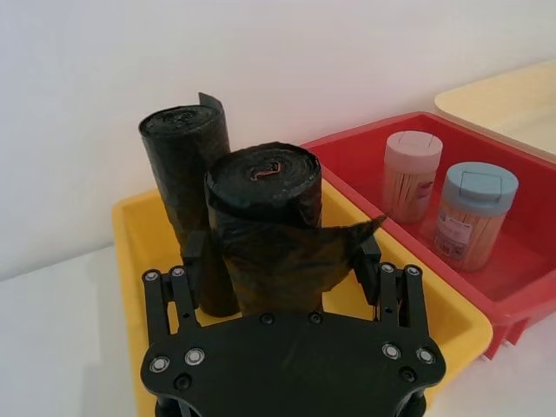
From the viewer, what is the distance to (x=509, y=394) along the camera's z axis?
226 millimetres

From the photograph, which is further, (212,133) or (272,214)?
(212,133)

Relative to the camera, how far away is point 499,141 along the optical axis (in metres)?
0.360

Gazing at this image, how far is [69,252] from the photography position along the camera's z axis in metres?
0.354

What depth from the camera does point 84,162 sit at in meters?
0.312

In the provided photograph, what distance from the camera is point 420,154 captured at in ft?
1.053

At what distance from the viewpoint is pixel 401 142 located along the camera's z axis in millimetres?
340

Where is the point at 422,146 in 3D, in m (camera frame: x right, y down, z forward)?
(0.142, -0.062, 0.331)

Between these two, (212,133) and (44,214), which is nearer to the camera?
(212,133)

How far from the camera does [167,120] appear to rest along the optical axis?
0.205 meters

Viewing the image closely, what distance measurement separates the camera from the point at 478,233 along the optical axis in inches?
11.11

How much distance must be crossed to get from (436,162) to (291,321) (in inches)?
10.55

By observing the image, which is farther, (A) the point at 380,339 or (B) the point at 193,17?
(B) the point at 193,17

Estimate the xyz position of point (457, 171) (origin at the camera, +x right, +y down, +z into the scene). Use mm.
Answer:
(152, -32, 287)

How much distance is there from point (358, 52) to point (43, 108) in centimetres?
32.4

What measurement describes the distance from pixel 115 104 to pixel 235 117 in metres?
0.114

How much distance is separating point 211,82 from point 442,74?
1.143 ft

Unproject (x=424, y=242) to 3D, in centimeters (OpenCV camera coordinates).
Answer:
(15.0, 3.3, 34.7)

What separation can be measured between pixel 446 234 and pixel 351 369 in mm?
236

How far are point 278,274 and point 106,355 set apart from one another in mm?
198

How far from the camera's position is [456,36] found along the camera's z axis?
465mm

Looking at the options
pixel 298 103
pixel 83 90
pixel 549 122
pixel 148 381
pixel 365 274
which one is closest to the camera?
pixel 148 381

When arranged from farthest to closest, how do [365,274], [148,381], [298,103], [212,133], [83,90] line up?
1. [298,103]
2. [83,90]
3. [212,133]
4. [365,274]
5. [148,381]
